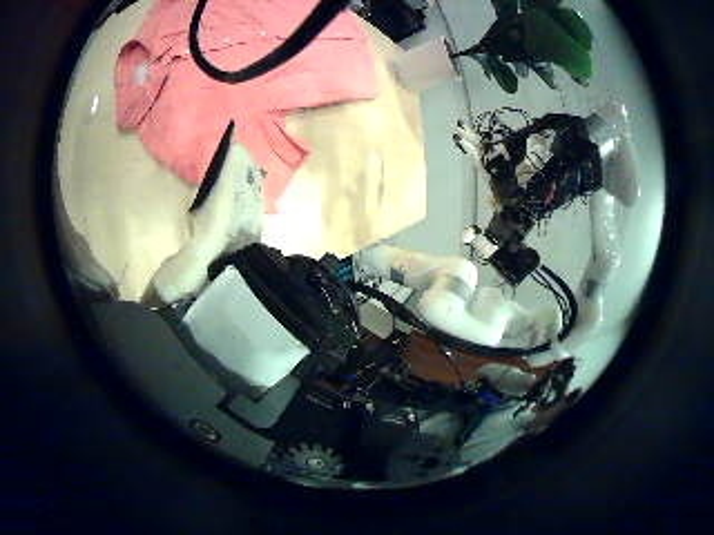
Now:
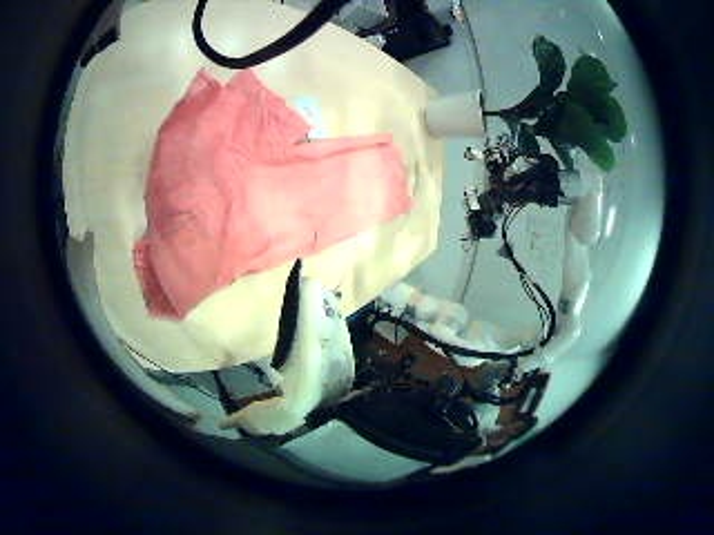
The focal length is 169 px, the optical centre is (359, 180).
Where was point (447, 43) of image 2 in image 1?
[420, 27]
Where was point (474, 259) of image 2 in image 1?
hidden
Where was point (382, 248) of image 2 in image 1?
[351, 186]
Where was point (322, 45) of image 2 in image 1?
out of view
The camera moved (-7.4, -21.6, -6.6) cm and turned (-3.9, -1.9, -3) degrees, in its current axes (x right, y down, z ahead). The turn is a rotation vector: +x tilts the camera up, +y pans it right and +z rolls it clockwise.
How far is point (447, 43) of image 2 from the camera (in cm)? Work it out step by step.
Same point in image 1: (420, 27)
Lens distortion: too large to triangulate
Depth by eye ≈ 97.4 cm
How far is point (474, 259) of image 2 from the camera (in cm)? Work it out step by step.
Same point in image 1: hidden, so can't triangulate
Depth by eye ≈ 101.7 cm
